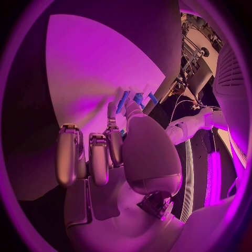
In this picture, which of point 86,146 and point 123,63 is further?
point 86,146

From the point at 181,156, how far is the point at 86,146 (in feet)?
8.314

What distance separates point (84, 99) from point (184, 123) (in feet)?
1.527

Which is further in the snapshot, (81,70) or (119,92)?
(119,92)

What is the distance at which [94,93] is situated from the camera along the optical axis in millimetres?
97

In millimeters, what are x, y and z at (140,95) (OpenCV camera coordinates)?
(41, -59, 163)

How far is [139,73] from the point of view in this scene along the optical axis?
0.135 metres

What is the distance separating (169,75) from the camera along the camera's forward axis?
12.69 inches

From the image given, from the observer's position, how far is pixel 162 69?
7.89 inches

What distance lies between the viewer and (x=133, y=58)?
95mm

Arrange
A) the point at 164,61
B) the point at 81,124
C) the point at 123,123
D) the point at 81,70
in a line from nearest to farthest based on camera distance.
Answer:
1. the point at 81,70
2. the point at 81,124
3. the point at 164,61
4. the point at 123,123

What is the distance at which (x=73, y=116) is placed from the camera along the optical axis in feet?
0.305

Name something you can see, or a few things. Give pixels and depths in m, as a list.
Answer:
- short bar (138, 98): 0.154 m

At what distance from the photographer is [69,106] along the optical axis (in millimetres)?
77

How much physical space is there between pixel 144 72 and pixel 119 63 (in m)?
0.081

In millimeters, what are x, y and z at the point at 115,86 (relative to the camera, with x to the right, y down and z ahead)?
(-16, -56, 118)

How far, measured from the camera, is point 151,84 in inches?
8.67

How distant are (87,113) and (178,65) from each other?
1.683 feet
